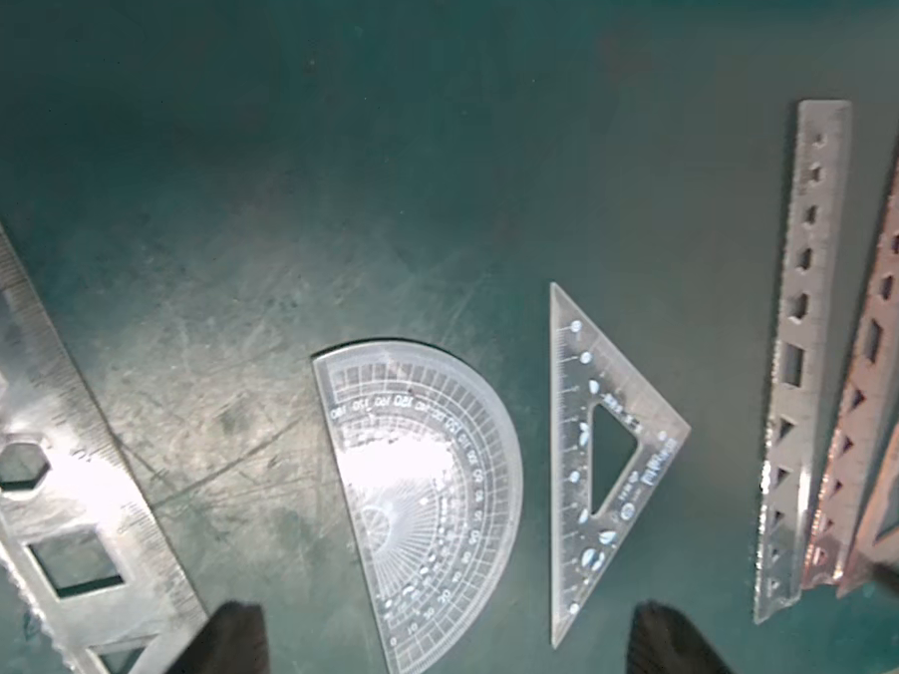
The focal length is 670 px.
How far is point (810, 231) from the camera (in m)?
0.264
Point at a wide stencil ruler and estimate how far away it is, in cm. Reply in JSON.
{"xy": [24, 433], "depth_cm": 14.7}
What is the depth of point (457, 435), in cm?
20.2
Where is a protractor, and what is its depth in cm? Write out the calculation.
Location: (428, 498)
Endpoints: (350, 521), (522, 477)
Size in the image = √((522 − 350)² + (521 − 477)²) = 178 px
True size ≈ 5.6 cm
Depth = focal length × true size ÷ size in the image = 670 × 5.6 ÷ 178 = 21.1 cm
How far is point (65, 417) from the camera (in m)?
0.151
